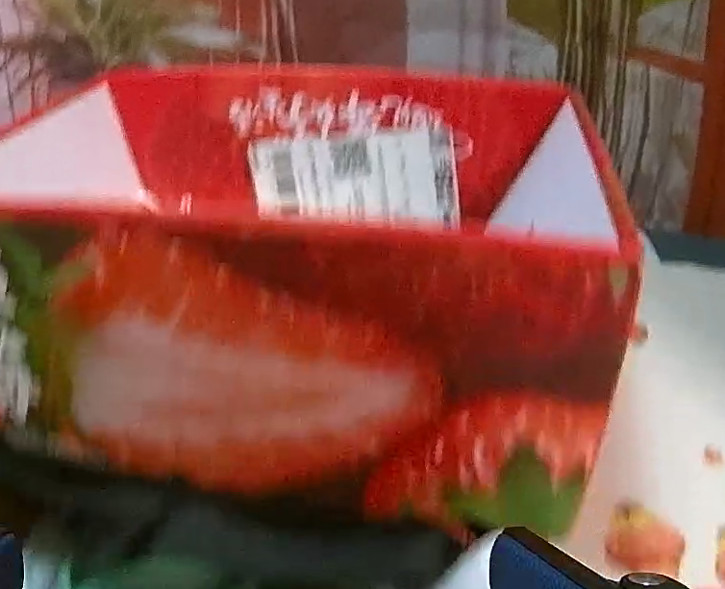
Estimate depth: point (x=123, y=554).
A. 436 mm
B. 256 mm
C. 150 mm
B
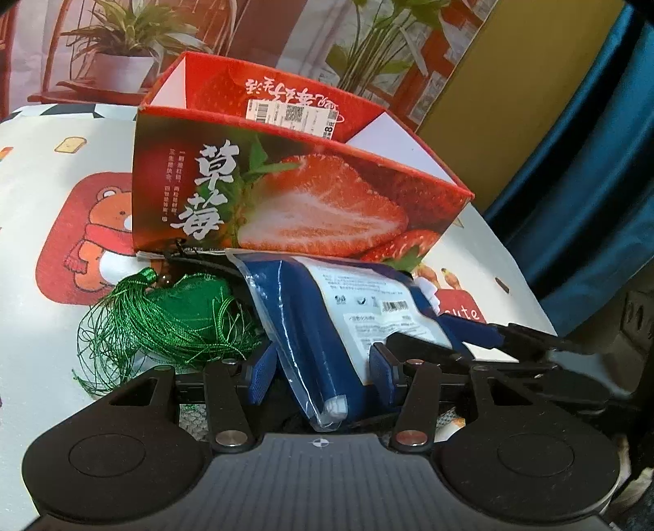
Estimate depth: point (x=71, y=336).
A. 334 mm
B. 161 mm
B
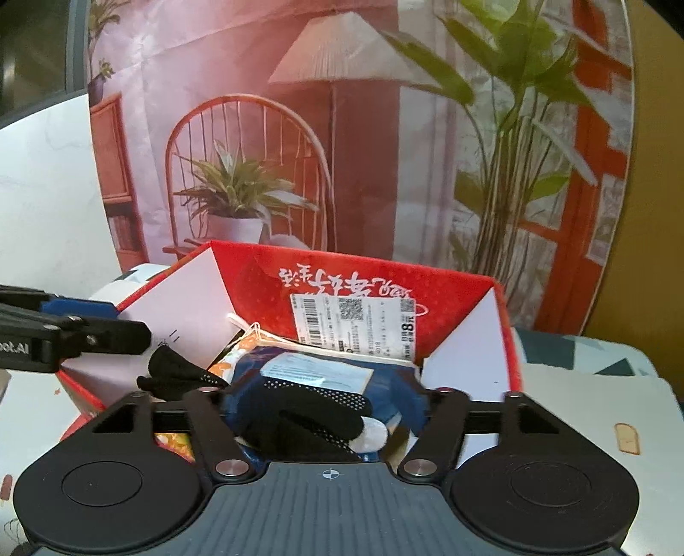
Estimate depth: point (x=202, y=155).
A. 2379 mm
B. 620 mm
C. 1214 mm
B
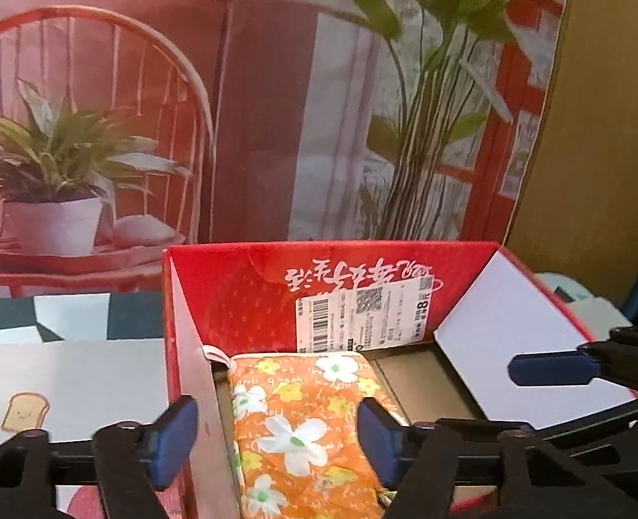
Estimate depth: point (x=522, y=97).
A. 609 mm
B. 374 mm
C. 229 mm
A
